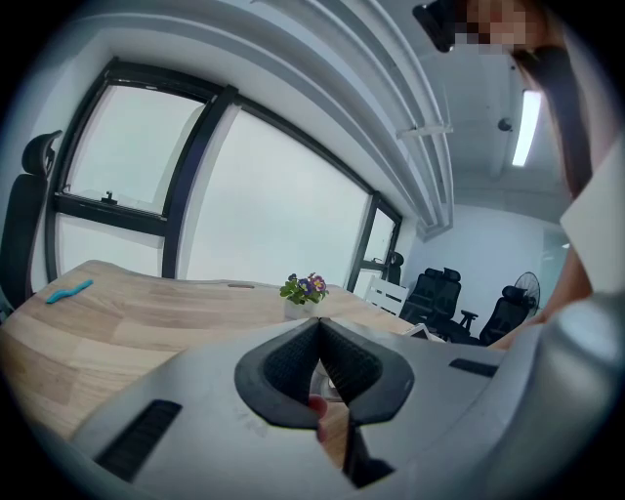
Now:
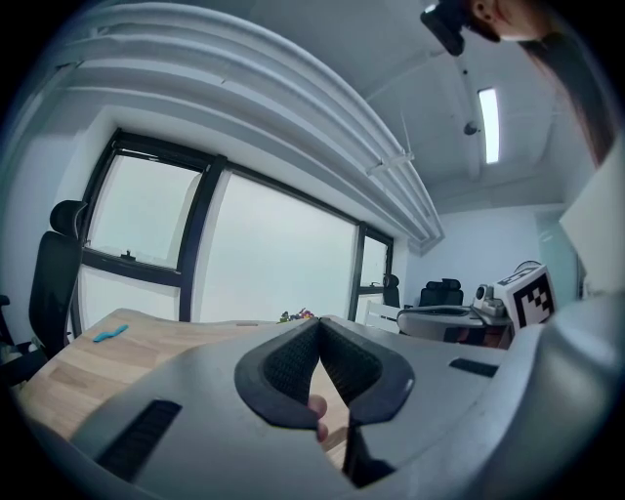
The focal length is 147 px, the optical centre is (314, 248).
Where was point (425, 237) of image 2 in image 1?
[432, 223]
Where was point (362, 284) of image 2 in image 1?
[365, 258]
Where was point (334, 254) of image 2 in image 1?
[342, 220]
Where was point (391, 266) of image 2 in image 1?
[395, 245]
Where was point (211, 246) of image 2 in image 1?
[206, 191]
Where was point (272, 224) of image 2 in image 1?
[281, 174]
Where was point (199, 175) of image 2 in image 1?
[202, 106]
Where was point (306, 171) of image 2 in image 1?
[330, 117]
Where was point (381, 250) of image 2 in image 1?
[389, 226]
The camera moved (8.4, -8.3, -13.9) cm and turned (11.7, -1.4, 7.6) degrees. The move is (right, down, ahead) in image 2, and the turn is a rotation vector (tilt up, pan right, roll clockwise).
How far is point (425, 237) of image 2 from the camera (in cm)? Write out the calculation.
Same point in image 1: (432, 223)
Lens distortion: too large to triangulate
Depth by eye ~ 261.6 cm
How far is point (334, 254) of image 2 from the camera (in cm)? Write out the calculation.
Same point in image 1: (342, 220)
Lens distortion: small
Corrected for the turn = (342, 220) rotated by (-11.7, 1.4, -7.6) degrees = (343, 247)
Shift in x = 343 - 334 = 9 px, too small to triangulate
Depth by eye ~ 162.7 cm
